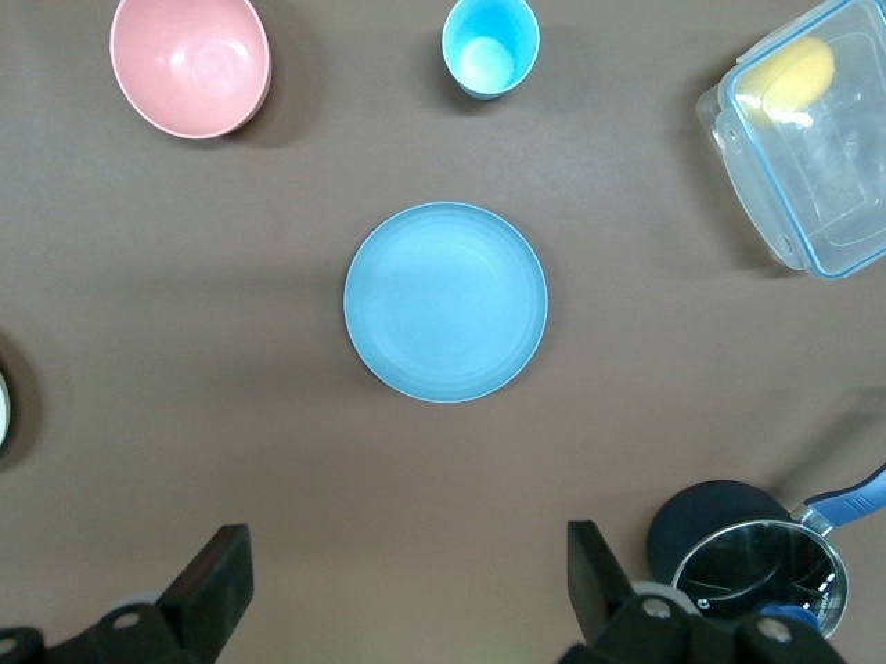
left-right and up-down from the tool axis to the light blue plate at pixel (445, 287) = right 1.3 cm, then up 6.3 cm
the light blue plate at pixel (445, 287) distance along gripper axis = 38.3 cm
